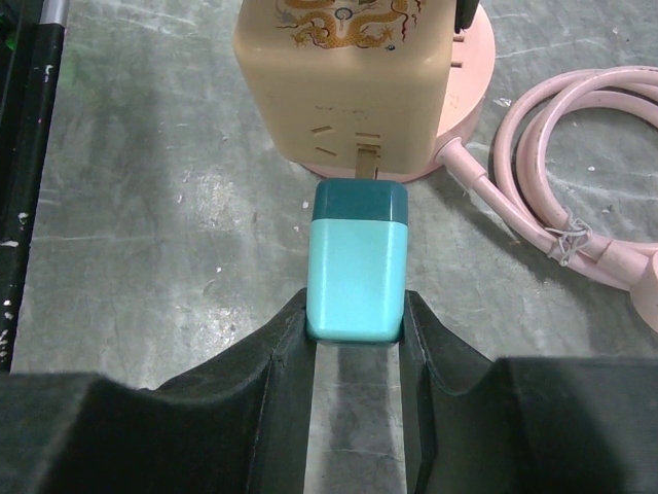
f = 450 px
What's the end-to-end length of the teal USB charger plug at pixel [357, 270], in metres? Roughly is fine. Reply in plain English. The longest side of the teal USB charger plug at pixel [357, 270] is approximately 0.04 metres.
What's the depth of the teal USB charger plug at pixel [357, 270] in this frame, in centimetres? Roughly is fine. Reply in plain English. The distance from the camera to the teal USB charger plug at pixel [357, 270] is 12 centimetres.
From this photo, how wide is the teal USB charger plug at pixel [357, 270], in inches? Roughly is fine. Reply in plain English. The width of the teal USB charger plug at pixel [357, 270] is 1 inch.
